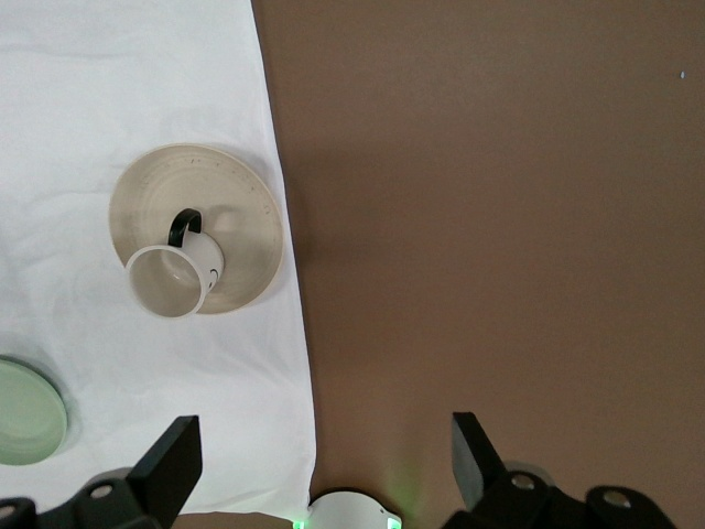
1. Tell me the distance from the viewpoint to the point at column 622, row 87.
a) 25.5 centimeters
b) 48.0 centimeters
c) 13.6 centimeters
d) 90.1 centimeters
b)
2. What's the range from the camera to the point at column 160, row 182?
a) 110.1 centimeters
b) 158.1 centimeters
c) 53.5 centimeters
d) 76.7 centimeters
c)
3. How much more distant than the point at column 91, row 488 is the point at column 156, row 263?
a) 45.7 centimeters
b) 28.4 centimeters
a)
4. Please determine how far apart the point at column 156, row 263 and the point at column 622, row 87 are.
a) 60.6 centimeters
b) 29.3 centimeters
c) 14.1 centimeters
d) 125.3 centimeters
a)
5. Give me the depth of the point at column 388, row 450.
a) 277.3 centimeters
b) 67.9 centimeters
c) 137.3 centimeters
b)
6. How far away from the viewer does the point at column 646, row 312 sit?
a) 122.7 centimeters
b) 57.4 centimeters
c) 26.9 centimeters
b)
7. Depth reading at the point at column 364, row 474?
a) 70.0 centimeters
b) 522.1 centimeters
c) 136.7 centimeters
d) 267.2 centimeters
a)
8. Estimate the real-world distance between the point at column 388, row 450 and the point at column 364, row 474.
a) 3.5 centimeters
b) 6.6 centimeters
b)
